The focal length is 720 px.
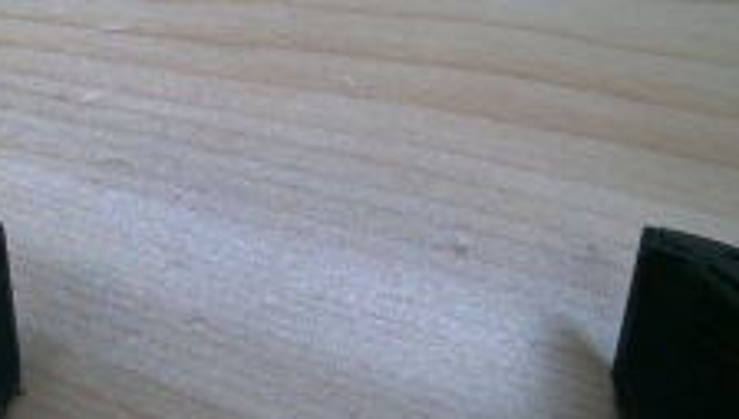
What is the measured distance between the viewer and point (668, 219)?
120 millimetres

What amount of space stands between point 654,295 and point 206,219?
61 millimetres

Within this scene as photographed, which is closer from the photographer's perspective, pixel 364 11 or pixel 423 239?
pixel 423 239

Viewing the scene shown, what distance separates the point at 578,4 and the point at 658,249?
6.8 centimetres

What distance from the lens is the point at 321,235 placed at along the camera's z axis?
0.109 metres

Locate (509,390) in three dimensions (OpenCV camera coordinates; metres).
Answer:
(0.019, 0.025, 0.102)

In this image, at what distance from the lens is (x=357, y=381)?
99 millimetres

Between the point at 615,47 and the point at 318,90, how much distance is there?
5.4cm

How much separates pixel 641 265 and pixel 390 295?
34 millimetres

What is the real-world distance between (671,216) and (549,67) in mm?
32

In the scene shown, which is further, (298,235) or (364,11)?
(364,11)

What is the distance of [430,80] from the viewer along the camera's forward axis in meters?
0.126

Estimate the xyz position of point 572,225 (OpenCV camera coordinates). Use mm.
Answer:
(31, 3, 116)

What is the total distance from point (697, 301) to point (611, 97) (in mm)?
57

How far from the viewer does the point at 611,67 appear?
0.133 meters

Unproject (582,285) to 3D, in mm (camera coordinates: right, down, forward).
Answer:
(31, 11, 112)

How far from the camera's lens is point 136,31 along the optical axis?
123mm

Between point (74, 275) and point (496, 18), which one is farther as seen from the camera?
point (496, 18)

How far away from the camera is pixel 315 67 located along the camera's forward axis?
4.90 inches

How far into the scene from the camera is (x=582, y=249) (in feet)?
0.377

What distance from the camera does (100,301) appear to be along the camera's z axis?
0.099 meters
